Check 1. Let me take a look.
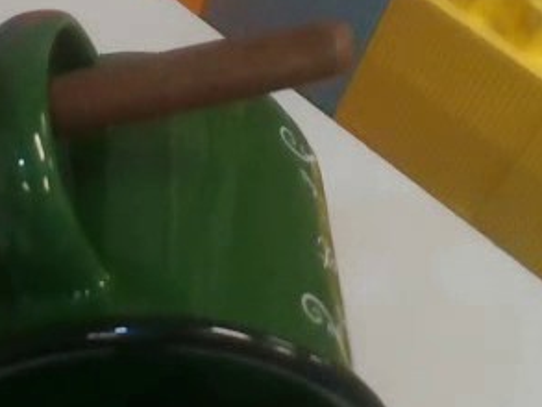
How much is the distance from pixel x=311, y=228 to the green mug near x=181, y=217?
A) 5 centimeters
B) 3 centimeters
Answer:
B) 3 centimeters
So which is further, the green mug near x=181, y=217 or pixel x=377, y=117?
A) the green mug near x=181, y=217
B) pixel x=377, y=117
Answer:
B) pixel x=377, y=117
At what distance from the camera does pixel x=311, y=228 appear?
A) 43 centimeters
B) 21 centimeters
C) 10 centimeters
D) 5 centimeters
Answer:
B) 21 centimeters
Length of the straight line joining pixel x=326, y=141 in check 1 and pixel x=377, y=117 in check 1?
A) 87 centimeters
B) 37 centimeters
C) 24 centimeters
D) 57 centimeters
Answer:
B) 37 centimeters
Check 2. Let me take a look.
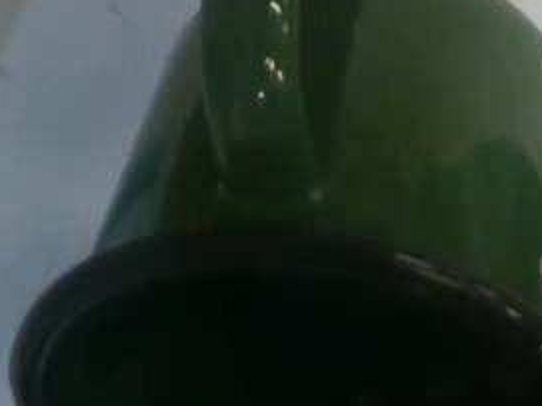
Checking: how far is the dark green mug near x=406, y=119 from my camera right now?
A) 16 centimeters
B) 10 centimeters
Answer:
A) 16 centimeters
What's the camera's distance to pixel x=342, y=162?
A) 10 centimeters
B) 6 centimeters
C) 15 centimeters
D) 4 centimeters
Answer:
C) 15 centimeters
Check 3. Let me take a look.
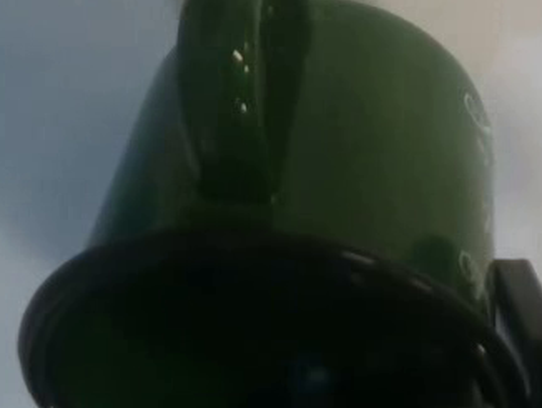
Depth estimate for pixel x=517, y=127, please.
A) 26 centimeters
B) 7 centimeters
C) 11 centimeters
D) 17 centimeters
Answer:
A) 26 centimeters
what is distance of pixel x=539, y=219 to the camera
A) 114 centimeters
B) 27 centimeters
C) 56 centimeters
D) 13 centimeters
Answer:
B) 27 centimeters
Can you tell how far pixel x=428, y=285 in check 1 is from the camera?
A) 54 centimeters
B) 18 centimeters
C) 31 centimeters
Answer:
A) 54 centimeters
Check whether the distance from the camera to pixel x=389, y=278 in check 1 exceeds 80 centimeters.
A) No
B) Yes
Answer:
A) No
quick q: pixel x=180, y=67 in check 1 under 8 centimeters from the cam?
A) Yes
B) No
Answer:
B) No
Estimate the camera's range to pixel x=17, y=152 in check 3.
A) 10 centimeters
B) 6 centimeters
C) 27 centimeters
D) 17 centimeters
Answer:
C) 27 centimeters
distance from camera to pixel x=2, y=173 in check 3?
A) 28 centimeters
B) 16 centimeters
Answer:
A) 28 centimeters
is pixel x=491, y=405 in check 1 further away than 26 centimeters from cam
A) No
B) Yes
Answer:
B) Yes
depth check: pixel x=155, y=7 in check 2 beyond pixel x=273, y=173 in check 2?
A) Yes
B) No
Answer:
A) Yes
